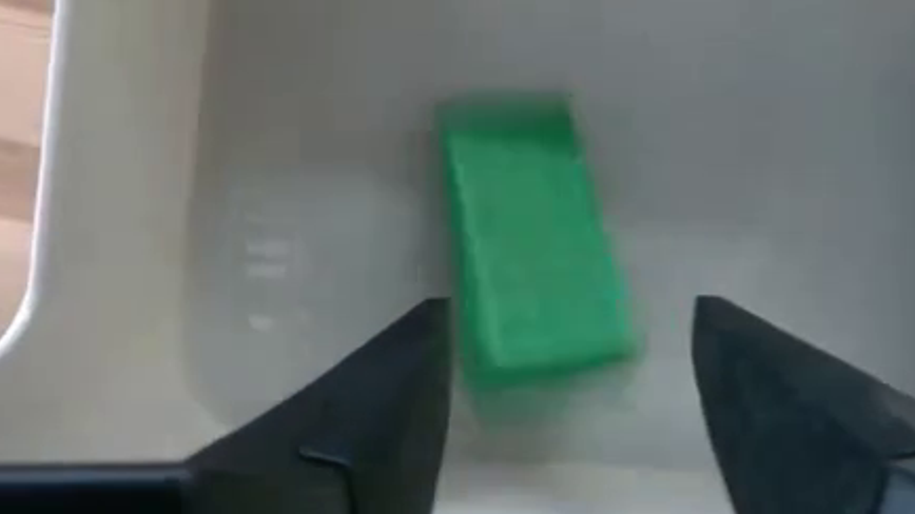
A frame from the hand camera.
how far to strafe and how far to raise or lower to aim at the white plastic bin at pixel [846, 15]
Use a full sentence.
Relative to where the gripper currently aims, the white plastic bin at pixel [846, 15] lies 69 mm to the right and 42 mm up.
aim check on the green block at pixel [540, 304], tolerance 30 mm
Yes
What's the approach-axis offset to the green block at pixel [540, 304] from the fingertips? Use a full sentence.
Looking down the gripper's axis, the fingertips are behind the green block at pixel [540, 304] by 27 mm.
